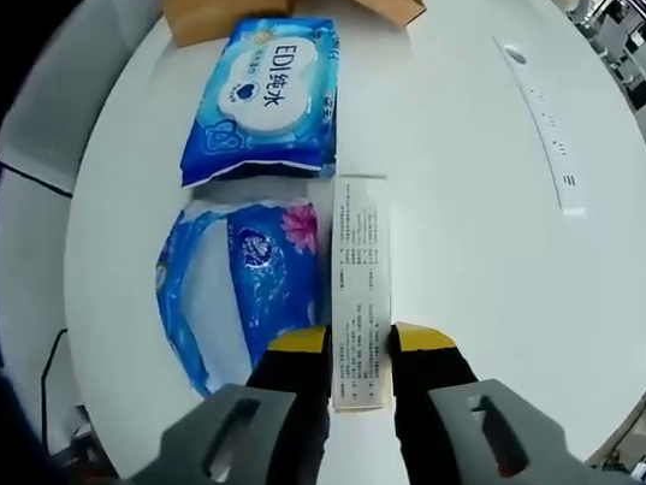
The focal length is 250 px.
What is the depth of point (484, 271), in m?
0.186
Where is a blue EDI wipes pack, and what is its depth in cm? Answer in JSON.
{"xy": [265, 93], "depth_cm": 16.3}
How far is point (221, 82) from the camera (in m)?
0.168
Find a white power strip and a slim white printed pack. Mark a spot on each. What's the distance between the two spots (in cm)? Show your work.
White power strip: pixel (540, 130), depth ≈ 24.1 cm
Slim white printed pack: pixel (360, 281), depth ≈ 11.3 cm
Difference across the image ≈ 25.7 cm
Depth difference = 24.1 - 11.3 = 12.8 cm
Total distance = √(difference across the image² + depth difference²) = √(25.7² + 12.8²) = 28.7 cm
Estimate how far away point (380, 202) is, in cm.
12.3
